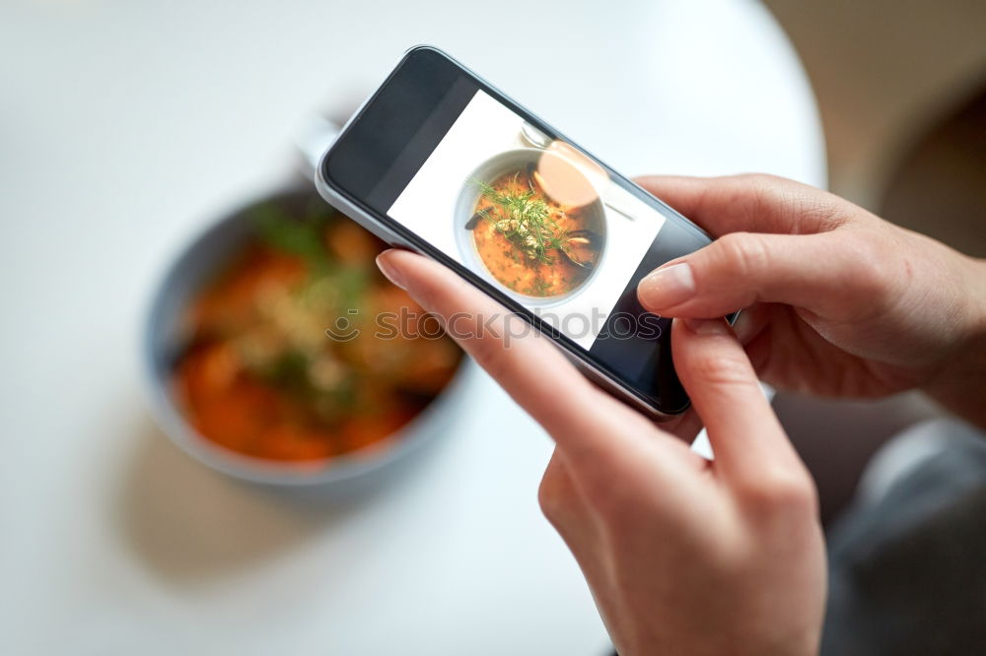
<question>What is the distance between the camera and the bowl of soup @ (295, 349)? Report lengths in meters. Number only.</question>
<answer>0.380</answer>
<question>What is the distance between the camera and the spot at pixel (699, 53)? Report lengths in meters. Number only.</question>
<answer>0.454</answer>
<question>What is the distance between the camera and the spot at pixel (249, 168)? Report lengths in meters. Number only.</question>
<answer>0.435</answer>
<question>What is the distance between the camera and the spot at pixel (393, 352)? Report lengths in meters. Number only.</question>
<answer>0.388</answer>
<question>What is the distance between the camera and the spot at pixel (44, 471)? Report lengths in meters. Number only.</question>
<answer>0.379</answer>
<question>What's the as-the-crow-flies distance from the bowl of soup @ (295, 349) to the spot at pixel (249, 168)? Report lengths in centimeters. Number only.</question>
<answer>11.5</answer>
